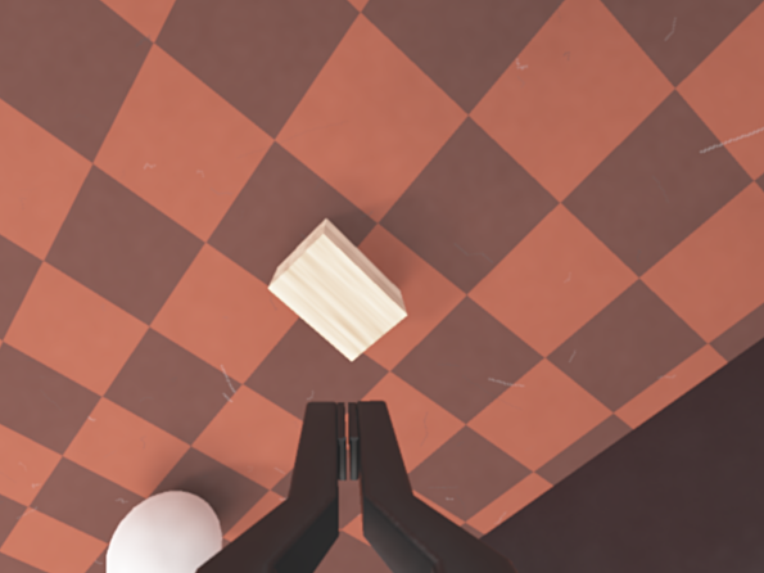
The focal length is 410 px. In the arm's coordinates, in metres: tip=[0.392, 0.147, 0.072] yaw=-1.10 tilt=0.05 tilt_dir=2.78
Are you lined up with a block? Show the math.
Block: pixel (338, 290)
Spot straight below the gripper: (347, 318)
Gap right in the image ≈ -0.003 m
Gap up in the image ≈ 0.012 m
Image right, in the arm's axes = (cos(yaw), sin(yaw)) = (cos(-1.10), sin(-1.10)) = (0.454, -0.891)
Image up, in the arm's axes = (-sin(yaw), cos(yaw)) = (0.891, 0.454)
Move = gap right × image right + gap up × image up = -0.003 × (0.454, -0.891) + 0.012 × (0.891, 0.454) = (0.009, 0.008) m
Target = tip + move = (0.392, 0.147) + (0.009, 0.008) = (0.401, 0.155) m
Length of the move = √(0.009² + 0.008²) = 0.012 m
Lined up (within 0.02 m)? 0.012 < 0.02, so yes
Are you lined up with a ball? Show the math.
Ball: pixel (161, 549)
Spot straight below the gripper: (347, 318)
Gap right in the image ≈ -0.090 m
Gap up in the image ≈ -0.115 m
Image right, in the arm's axes = (cos(yaw), sin(yaw)) = (cos(-1.10), sin(-1.10)) = (0.454, -0.891)
Image up, in the arm's axes = (-sin(yaw), cos(yaw)) = (0.891, 0.454)
Move = gap right × image right + gap up × image up = -0.090 × (0.454, -0.891) + (-0.115) × (0.891, 0.454) = (-0.143, 0.028) m
Target = tip + move = (0.392, 0.147) + (-0.143, 0.028) = (0.249, 0.175) m
Length of the move = √((-0.143)² + 0.028²) = 0.146 m
Lined up (within 0.02 m)? 0.146 ≥ 0.02, so no
